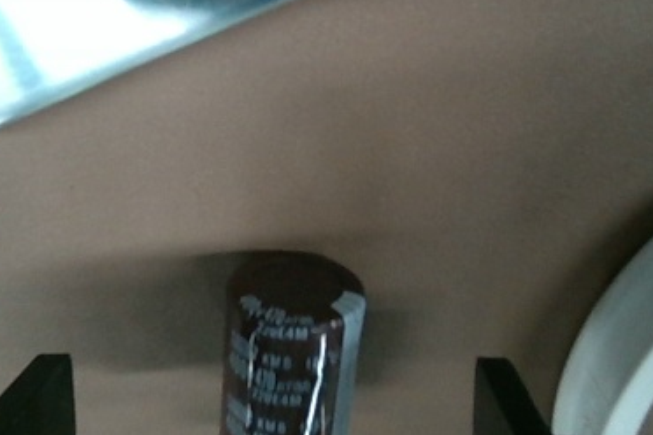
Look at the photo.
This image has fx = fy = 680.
Query: Determine how far the end effector tips are from the dark brown capacitor at 285,374. A rough figure will do.
Result: 3 centimeters
